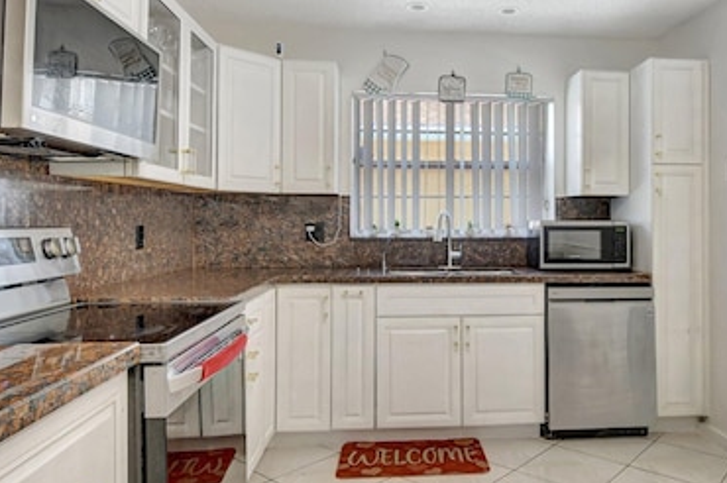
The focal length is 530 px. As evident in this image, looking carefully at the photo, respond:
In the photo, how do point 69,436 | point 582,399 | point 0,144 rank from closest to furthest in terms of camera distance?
point 69,436, point 0,144, point 582,399

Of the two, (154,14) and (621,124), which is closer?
(154,14)

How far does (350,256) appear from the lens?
364cm

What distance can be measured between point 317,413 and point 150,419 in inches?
71.3

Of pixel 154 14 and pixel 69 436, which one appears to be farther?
pixel 154 14

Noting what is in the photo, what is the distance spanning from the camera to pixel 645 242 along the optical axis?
2.97 meters

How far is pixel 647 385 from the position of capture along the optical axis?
2.89 metres

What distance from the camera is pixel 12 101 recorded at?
1.43m

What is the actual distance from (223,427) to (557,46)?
315 centimetres

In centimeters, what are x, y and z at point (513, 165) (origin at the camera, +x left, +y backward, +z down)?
(-107, -359, -53)

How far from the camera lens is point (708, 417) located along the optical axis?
289 cm

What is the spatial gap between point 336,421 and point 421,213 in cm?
143

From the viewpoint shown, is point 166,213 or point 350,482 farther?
point 166,213

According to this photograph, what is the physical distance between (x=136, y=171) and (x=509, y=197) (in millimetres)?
2332

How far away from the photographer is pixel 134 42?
197cm

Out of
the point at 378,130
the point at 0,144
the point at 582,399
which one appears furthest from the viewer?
the point at 378,130

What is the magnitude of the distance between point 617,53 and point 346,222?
2250 mm

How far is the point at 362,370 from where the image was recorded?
304 cm

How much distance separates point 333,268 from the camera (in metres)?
3.61

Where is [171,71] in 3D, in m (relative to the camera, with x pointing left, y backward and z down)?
(0.84, -2.59, -0.78)

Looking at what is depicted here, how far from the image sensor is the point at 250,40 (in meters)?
3.64

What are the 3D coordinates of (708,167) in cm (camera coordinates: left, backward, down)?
(-206, -287, -44)

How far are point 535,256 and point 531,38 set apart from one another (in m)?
1.51
